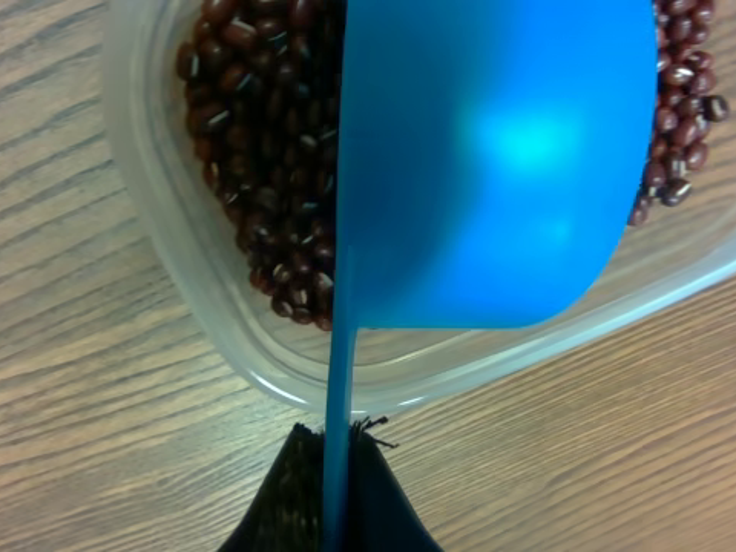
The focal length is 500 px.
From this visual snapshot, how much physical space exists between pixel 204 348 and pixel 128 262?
43 millimetres

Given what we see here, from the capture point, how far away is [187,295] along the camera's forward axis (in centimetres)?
17.2

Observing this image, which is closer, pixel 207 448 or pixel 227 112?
pixel 227 112

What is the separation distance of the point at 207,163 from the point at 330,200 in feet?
0.10

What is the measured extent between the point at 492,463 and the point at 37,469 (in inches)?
7.92

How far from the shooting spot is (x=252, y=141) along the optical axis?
4.53 inches

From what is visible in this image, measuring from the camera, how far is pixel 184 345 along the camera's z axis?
0.18 meters

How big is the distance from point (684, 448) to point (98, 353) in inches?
11.72

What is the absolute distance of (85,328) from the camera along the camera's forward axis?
0.17 metres

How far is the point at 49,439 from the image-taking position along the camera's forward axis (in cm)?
18.4

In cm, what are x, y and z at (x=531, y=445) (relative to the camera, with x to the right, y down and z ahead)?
(8.0, 8.4, 24.9)

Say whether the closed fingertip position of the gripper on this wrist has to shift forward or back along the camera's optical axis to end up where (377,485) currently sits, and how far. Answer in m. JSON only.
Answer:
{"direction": "back", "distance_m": 0.026}

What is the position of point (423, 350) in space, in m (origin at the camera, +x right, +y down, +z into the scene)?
(0.023, 0.031, 0.208)

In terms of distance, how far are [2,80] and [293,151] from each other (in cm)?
9.3

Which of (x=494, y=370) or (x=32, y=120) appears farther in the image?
(x=494, y=370)

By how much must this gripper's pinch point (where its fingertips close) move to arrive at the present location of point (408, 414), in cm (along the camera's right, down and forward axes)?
(2.3, 2.7, 12.8)

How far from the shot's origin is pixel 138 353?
7.08 inches

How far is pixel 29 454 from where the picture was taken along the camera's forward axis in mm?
184

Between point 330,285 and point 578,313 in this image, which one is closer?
point 330,285

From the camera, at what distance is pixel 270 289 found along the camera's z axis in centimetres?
12.8

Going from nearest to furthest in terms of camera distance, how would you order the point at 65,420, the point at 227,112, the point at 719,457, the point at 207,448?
the point at 227,112 → the point at 65,420 → the point at 207,448 → the point at 719,457

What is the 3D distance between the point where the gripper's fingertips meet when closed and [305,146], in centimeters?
7.1

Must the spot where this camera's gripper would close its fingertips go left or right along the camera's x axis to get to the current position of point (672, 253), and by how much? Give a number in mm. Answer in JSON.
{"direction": "right", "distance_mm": 138}

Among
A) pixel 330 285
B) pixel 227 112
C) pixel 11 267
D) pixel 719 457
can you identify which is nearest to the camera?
pixel 227 112

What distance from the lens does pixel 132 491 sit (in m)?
0.20

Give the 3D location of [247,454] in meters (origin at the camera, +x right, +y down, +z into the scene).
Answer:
(-0.051, 0.076, 0.210)
